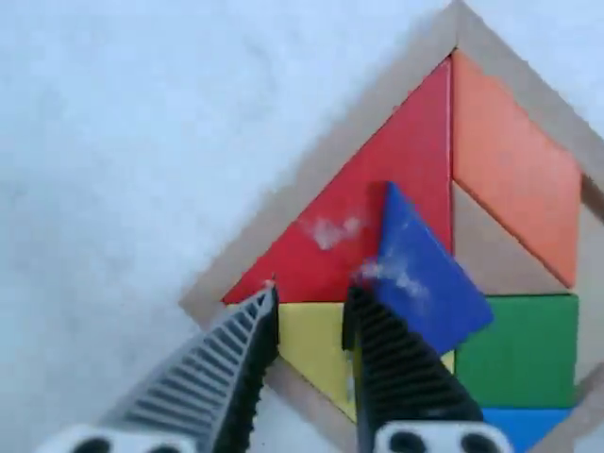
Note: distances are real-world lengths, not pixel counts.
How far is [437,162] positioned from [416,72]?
2.4 centimetres

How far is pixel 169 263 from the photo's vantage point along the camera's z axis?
0.13 m

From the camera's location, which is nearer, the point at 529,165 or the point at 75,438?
the point at 75,438

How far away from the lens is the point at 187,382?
9.2 centimetres

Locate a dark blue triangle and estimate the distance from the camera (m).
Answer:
(429, 274), 0.116 m

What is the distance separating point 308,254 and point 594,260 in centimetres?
7.9

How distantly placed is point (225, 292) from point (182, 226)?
2.3 cm

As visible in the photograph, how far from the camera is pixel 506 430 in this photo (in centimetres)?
12.4

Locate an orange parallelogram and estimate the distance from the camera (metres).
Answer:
(514, 170), 0.112 metres

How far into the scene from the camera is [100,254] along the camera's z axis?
0.13 m

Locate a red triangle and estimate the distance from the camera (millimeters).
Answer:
(377, 198), 116 millimeters

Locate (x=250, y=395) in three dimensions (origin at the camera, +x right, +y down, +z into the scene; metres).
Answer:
(-0.009, 0.040, 0.099)

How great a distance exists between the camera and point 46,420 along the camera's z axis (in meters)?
0.14

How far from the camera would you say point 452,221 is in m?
0.12

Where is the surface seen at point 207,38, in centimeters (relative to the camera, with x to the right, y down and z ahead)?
(-2.2, -4.8, 11.3)

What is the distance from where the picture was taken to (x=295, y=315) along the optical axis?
0.400 ft

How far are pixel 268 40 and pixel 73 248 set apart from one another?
0.08 m

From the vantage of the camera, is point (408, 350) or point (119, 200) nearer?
point (408, 350)

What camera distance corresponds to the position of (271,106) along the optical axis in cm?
11.5

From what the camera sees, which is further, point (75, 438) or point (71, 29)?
point (71, 29)
